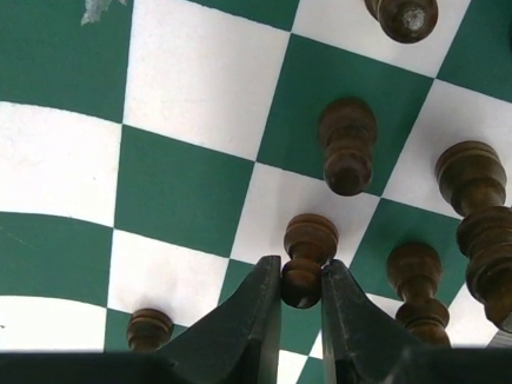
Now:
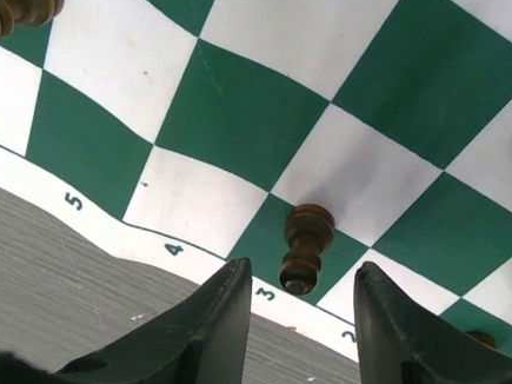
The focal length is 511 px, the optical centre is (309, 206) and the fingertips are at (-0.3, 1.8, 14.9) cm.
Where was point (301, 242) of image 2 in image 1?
[137, 344]
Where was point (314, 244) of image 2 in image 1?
[149, 344]
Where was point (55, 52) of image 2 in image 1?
out of view
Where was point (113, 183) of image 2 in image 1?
out of view
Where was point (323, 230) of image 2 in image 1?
[153, 331]
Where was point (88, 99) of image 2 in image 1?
out of view
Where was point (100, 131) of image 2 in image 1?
out of view
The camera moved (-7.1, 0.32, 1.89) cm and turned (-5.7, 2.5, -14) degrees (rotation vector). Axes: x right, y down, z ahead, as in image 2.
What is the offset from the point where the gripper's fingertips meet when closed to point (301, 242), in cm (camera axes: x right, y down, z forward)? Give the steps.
In image 1: (137, 344)
Lens distortion: small
With the camera's turn undone = (137, 344) rotated by (5.7, -2.5, 14) degrees = (93, 245)
Parallax in x = 93 - 301 = -208 px
Pixels from centre = 93 - 309 = -216 px
Depth = (focal length · move right - pixels from centre · move ahead) / parallax = (511 · (-7.1) - (-216) · 1.89) / (-208) = (-3628.1 - (-408.24)) / (-208) = -3219.86 / (-208) = 15.5 cm
Right of the camera = (x - centre x) · depth / focal length = (301 - 309) · 15.5 / 511 = -0.2 cm
Down from the camera = (y - centre y) · depth / focal length = (242 - 206) · 15.5 / 511 = 1.1 cm
From the fingertips = (right, down, depth) - fingertips = (-0.2, 1.1, 15.5) - (-0.3, 1.8, 14.9) = (0.1, -0.7, 0.6) cm
Would closing now pinch that exact spot? maybe
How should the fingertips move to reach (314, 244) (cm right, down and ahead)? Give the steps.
In image 1: (149, 344)
Lens distortion: small
With the camera's turn undone = (149, 344) rotated by (5.7, -2.5, 14) degrees = (105, 248)
Parallax in x = 105 - 314 = -209 px
Pixels from centre = 105 - 309 = -204 px
Depth = (focal length · move right - pixels from centre · move ahead) / parallax = (511 · (-7.1) - (-204) · 1.89) / (-209) = (-3628.1 - (-385.56)) / (-209) = -3242.54 / (-209) = 15.5 cm
Right of the camera = (x - centre x) · depth / focal length = (314 - 309) · 15.5 / 511 = 0.2 cm
Down from the camera = (y - centre y) · depth / focal length = (244 - 206) · 15.5 / 511 = 1.2 cm
From the fingertips = (right, down, depth) - fingertips = (0.2, 1.2, 15.5) - (-0.3, 1.8, 14.9) = (0.5, -0.6, 0.6) cm
Would closing now pinch that exact spot? maybe
